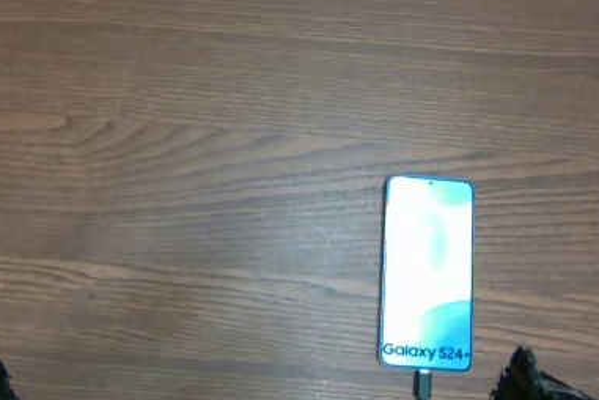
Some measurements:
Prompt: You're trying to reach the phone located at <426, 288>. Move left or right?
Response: right

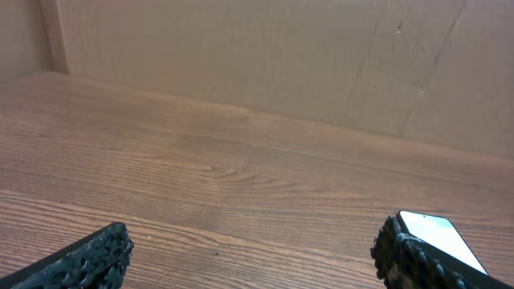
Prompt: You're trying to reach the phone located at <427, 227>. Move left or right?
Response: right

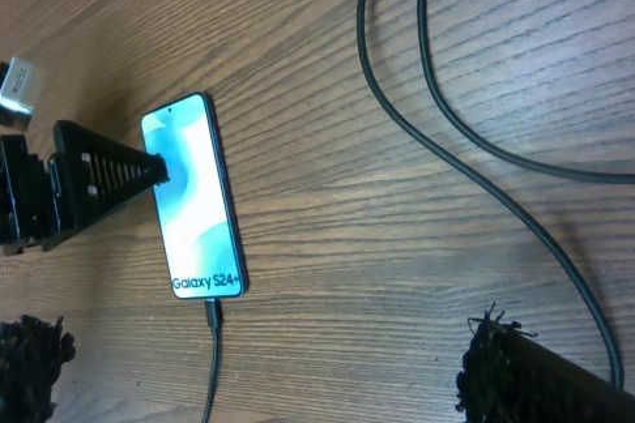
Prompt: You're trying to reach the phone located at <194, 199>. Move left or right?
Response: left

